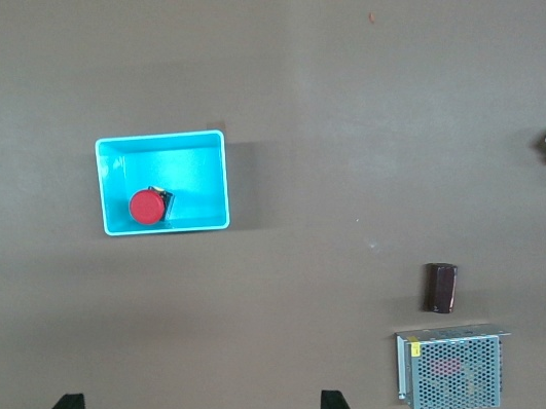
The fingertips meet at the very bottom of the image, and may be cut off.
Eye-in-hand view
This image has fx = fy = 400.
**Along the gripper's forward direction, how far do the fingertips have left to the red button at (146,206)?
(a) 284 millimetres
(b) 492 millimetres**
a

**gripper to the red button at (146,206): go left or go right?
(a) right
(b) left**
b

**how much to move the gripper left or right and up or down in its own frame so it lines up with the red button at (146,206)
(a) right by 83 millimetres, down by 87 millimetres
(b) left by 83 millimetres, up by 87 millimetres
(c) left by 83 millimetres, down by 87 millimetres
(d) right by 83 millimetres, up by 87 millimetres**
b

